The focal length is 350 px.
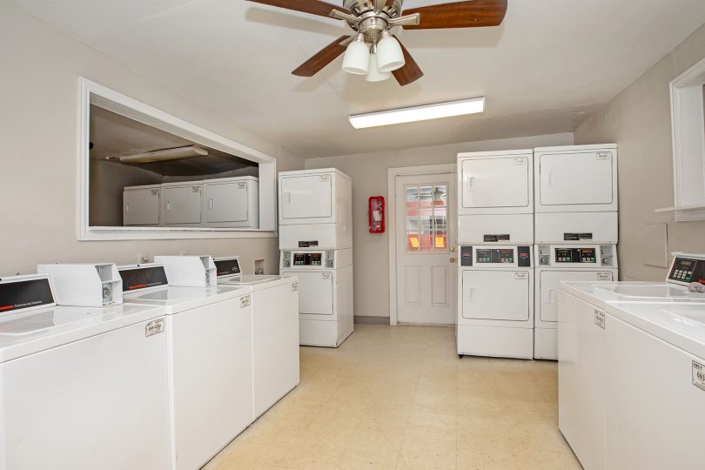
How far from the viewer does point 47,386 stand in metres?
1.18

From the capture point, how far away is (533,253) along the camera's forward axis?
11.4ft

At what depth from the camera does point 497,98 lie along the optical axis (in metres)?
3.18

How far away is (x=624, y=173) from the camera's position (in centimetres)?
309

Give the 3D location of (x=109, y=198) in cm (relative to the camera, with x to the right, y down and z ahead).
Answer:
(-370, -56, 539)

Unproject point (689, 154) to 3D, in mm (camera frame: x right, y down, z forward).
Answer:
(2171, -518, 2281)

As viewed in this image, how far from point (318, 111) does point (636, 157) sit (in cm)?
274

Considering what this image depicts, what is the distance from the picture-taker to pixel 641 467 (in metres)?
1.22

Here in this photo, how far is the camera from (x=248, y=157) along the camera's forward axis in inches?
158

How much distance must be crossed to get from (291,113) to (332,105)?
435mm

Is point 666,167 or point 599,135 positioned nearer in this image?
point 666,167

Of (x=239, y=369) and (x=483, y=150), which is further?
(x=483, y=150)

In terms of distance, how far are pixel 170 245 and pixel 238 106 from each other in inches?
53.9

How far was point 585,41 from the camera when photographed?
2250 millimetres

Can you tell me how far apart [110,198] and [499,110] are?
552 cm

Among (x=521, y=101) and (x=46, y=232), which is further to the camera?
(x=521, y=101)

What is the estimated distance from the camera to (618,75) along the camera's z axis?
273 centimetres

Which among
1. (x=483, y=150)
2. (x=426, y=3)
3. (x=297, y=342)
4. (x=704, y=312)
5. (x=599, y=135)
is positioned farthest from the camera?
(x=483, y=150)

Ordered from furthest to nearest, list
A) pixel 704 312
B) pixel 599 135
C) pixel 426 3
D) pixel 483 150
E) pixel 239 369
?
pixel 483 150
pixel 599 135
pixel 239 369
pixel 426 3
pixel 704 312

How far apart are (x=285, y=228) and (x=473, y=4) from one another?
320 cm

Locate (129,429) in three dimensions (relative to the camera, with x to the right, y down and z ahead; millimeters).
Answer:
(-933, 813, 1481)

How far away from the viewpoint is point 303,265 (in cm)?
418

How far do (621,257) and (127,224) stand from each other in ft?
18.8
